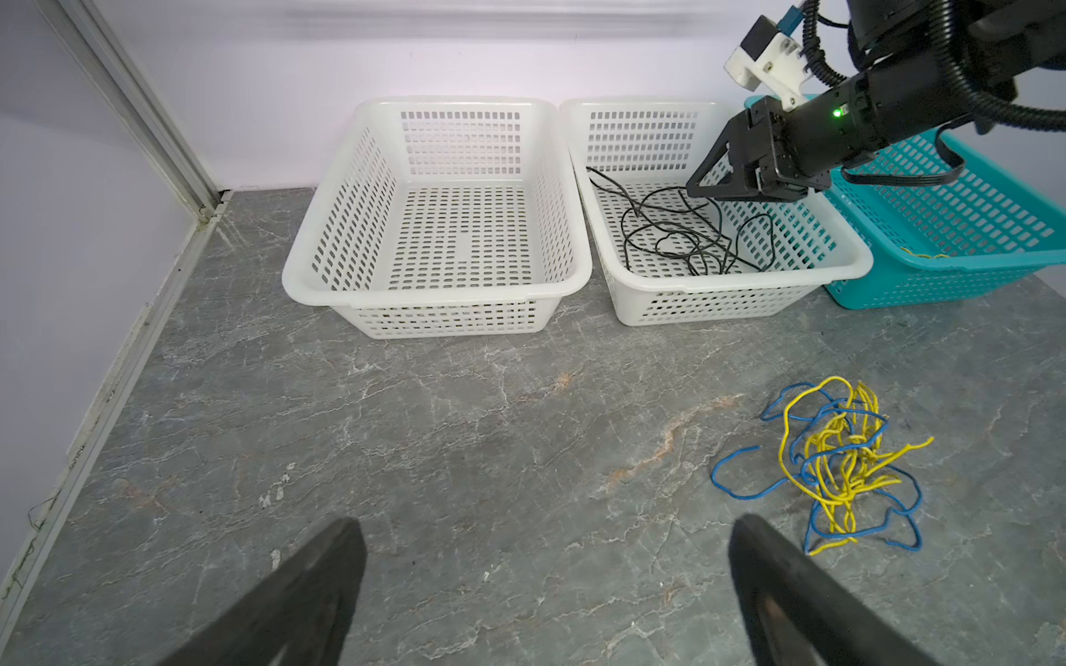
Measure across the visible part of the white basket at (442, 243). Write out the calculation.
Physical size ≈ 26.7 cm
Edges: (303, 221), (581, 212)
Apparent size = sqrt((581 - 303)^2 + (221 - 212)^2) = 278 px
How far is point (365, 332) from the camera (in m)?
0.382
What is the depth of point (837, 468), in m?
0.342
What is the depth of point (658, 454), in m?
0.346
